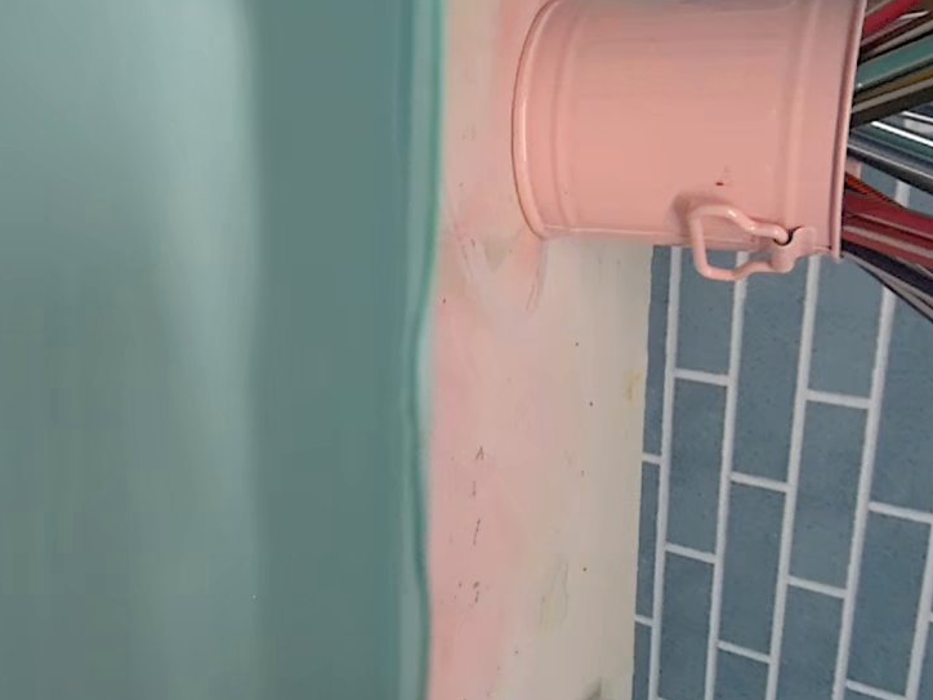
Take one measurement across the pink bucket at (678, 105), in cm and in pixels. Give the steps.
Physical size ≈ 11.6 cm
Edge pixels: (515, 97), (847, 133)
Size in the image = √((847 - 515)² + (133 - 97)²) = 334 px
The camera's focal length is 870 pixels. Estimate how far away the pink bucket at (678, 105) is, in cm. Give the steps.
Distance from the camera = focal length · physical size / size in the image = 870 · 11.6 / 334 = 30.2 cm
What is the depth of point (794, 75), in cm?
29.1
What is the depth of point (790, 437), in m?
0.570
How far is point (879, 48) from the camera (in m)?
0.282
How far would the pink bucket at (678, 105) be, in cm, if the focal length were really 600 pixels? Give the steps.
Distance from the camera = focal length · physical size / size in the image = 600 · 11.6 / 334 = 20.8 cm
